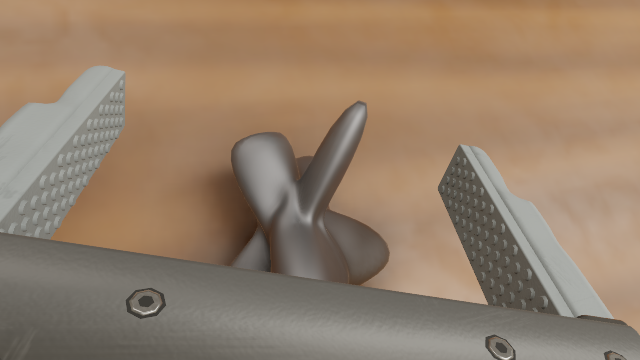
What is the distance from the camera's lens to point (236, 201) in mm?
190

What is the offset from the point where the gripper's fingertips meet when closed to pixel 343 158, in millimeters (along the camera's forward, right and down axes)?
(2, 16, 8)

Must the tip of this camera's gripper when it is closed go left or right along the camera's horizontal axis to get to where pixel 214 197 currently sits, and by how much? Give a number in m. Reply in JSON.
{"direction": "left", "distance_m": 0.037}

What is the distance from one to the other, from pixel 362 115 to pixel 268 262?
6.1 centimetres

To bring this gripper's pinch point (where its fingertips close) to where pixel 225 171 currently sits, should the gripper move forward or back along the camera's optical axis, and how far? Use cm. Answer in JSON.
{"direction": "forward", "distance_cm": 4.2}

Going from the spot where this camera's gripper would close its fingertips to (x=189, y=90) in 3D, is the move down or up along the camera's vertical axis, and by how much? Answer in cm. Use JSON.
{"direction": "up", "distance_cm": 2.6}

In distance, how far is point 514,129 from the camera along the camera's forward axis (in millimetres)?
241

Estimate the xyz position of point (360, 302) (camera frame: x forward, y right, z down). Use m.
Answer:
(0.067, 0.006, 0.018)

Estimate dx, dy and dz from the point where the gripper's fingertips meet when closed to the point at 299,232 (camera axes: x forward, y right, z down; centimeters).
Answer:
(-0.2, 0.1, 3.3)

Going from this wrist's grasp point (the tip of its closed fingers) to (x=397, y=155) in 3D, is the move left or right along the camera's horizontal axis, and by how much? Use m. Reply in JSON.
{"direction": "right", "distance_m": 0.045}

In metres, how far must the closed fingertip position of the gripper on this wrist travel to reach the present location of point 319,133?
0.061

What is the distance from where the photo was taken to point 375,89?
229 millimetres

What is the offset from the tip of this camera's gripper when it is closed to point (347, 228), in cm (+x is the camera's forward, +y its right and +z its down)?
(2.0, 1.8, 3.4)

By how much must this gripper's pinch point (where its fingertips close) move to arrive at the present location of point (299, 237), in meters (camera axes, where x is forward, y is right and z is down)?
(-0.004, 0.001, 0.034)

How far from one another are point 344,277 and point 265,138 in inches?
2.26

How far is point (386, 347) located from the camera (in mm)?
61

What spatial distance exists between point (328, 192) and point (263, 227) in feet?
0.085

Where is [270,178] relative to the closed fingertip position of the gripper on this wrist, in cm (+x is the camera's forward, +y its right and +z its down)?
(0.9, -1.0, 1.5)

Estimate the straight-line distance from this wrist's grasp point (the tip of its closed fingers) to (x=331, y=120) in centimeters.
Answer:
6.7

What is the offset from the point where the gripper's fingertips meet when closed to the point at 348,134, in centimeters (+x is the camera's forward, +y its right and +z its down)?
(0.0, 1.7, 0.0)
